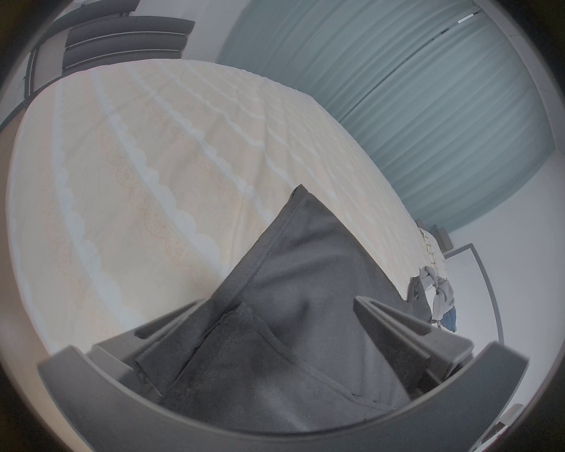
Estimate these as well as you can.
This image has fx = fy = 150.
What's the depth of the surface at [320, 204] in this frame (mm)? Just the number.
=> 218
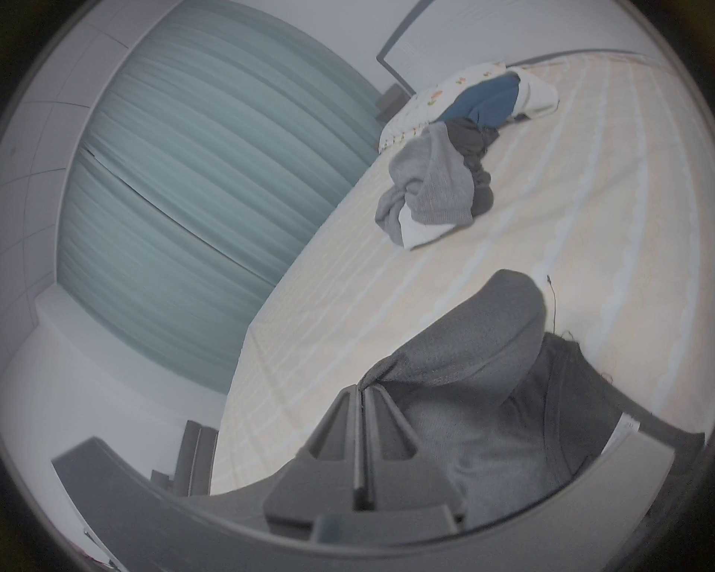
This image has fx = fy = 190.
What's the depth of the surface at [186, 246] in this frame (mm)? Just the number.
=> 1143
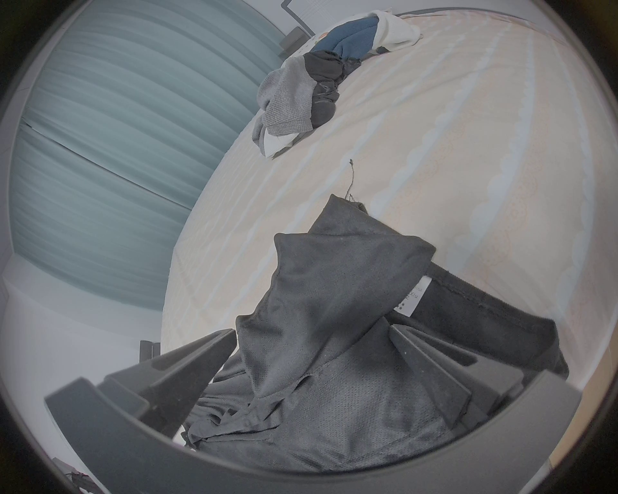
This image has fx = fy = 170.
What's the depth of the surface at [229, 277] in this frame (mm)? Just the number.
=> 275
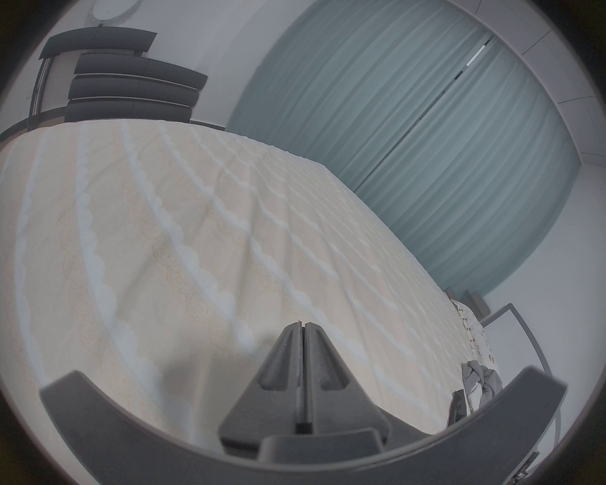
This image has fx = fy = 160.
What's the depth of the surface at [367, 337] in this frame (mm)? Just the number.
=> 197
